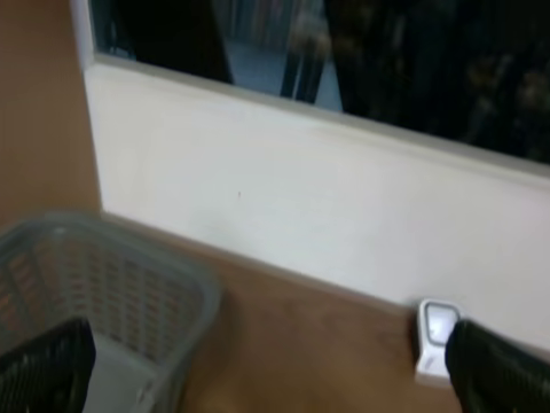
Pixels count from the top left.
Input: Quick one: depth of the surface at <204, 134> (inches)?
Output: 28.9 in
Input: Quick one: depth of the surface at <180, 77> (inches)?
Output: 27.9 in
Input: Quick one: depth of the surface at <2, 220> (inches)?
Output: 25.3 in
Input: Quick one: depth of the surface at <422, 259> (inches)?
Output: 30.4 in
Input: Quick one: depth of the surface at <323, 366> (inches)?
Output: 27.6 in
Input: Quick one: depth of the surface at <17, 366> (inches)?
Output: 2.7 in
